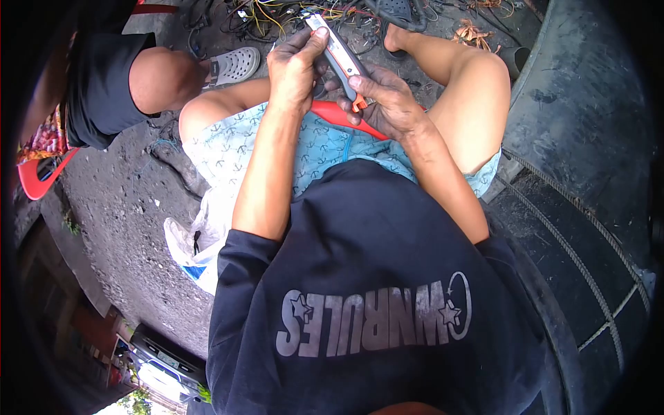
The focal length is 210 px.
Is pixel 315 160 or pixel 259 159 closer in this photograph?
pixel 259 159

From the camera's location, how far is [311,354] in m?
0.181

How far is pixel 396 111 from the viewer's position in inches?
8.43

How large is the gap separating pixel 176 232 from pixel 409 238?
90.4 cm

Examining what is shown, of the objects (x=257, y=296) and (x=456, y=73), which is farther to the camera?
(x=456, y=73)

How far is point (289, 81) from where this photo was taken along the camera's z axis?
197 millimetres

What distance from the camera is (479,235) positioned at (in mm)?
257

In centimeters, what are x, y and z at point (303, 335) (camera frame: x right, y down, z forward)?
(-3.6, 13.1, 19.2)

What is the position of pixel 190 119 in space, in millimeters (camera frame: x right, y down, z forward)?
(-221, -135, 240)

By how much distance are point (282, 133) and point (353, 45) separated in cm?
59.3

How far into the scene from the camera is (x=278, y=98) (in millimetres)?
211

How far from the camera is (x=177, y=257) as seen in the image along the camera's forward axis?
66.9 cm

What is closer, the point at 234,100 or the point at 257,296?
the point at 257,296

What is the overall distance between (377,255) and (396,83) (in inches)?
8.34

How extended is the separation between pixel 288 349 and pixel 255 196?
0.184m

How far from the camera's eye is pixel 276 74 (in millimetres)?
199

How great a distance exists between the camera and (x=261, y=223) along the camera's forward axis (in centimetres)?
26.6

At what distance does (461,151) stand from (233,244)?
355 millimetres

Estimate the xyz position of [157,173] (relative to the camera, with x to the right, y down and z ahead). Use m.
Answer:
(-0.999, -0.198, 0.845)

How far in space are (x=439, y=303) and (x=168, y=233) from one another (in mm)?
940

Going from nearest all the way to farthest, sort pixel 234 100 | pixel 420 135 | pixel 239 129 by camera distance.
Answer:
pixel 420 135, pixel 239 129, pixel 234 100

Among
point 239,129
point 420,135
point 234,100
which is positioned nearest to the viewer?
point 420,135

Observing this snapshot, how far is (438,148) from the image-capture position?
9.64 inches
